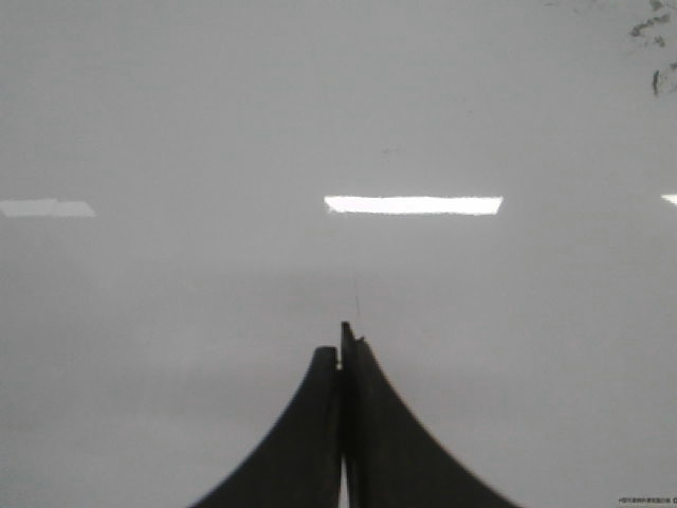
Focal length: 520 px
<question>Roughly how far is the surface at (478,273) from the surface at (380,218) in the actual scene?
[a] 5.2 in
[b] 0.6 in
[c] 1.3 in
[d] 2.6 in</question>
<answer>d</answer>
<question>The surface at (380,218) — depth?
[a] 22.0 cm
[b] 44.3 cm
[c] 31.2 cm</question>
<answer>c</answer>
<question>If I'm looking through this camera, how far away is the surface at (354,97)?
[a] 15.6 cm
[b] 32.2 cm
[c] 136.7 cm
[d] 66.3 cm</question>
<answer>b</answer>
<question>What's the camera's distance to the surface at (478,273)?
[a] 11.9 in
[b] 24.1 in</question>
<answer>a</answer>
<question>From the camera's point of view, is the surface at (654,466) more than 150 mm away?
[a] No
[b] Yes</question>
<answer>b</answer>
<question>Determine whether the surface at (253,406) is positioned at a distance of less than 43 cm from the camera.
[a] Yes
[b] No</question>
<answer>a</answer>
